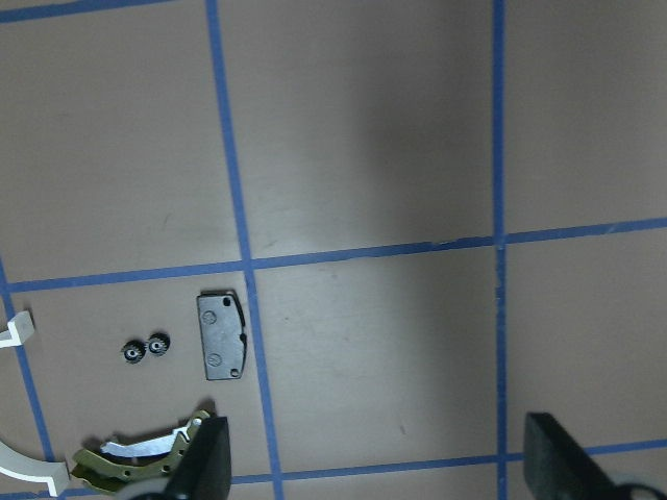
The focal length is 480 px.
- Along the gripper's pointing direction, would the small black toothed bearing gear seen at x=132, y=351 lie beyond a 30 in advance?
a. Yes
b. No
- b.
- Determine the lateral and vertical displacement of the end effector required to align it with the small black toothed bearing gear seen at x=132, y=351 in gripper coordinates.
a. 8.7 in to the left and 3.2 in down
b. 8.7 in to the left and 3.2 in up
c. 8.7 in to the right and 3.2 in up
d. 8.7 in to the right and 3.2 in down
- a.
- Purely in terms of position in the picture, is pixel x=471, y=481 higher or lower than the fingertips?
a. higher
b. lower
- b.
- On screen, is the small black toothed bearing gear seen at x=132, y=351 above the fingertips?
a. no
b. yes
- b.
